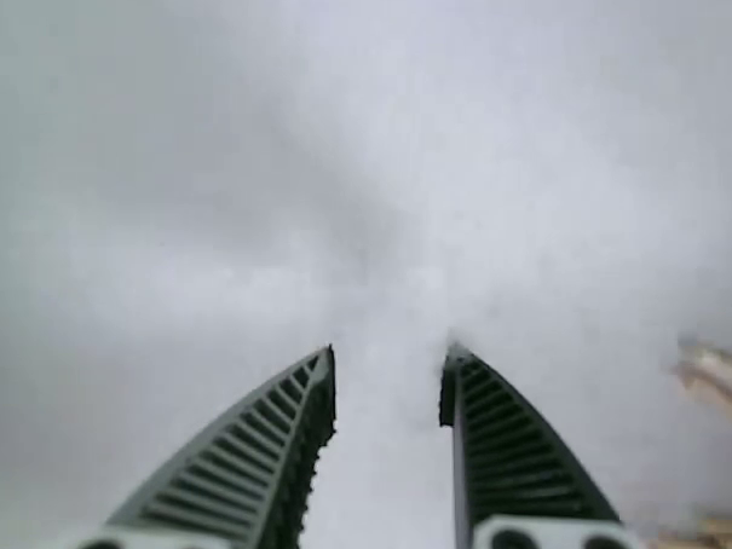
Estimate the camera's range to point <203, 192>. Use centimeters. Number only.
13.9
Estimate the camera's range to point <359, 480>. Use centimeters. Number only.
17.7
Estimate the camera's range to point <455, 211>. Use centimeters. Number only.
14.0
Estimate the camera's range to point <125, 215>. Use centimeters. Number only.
14.2
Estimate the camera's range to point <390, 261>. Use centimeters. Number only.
14.7
